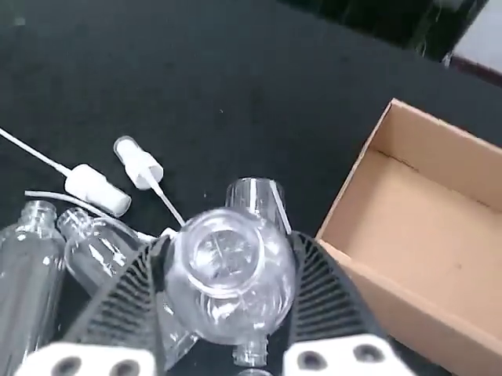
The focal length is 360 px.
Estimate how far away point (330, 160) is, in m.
0.29
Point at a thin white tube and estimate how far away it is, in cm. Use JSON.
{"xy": [55, 166], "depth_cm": 25.9}
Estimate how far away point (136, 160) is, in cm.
25.2
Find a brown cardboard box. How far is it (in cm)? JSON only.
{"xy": [412, 226], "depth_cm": 26.7}
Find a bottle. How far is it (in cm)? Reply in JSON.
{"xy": [230, 273], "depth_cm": 11.0}
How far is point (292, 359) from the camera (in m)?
0.08
